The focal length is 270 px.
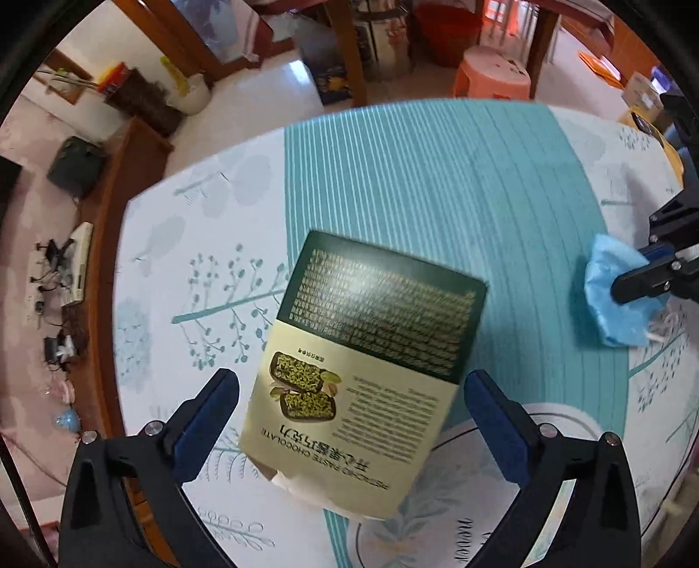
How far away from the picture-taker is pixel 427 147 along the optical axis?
0.155 meters

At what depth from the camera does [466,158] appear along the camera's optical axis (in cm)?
14.8

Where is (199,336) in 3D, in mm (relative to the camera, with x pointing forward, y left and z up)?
(169, 105, -29)

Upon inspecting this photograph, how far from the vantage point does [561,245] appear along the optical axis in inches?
5.06

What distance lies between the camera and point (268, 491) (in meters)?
0.143

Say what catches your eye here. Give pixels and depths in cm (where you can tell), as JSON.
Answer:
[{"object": "mask", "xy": [612, 306]}, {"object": "white bucket", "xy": [192, 92], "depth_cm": 104.2}, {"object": "pink stool", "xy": [494, 74]}]

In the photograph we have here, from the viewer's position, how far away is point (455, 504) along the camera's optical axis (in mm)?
120

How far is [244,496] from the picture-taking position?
0.146 metres

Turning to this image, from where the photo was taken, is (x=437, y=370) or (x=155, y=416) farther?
(x=155, y=416)

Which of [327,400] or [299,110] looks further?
[299,110]

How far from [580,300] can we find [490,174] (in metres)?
0.099

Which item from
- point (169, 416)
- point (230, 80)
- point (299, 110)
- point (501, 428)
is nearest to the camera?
point (501, 428)

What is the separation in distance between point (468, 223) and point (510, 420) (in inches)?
4.44

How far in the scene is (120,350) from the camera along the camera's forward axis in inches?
7.40

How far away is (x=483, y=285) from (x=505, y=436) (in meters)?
0.066

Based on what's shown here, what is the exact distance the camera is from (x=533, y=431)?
61mm

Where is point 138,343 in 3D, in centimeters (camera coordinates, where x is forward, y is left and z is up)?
(18.3, 18.6, -4.3)

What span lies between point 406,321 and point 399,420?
0.143 feet
